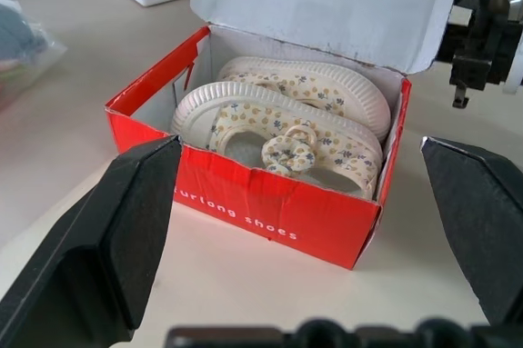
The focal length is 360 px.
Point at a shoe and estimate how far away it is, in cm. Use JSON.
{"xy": [332, 88], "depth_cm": 28.6}
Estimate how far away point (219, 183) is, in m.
0.237
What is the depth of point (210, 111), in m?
0.269
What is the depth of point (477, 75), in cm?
26.0
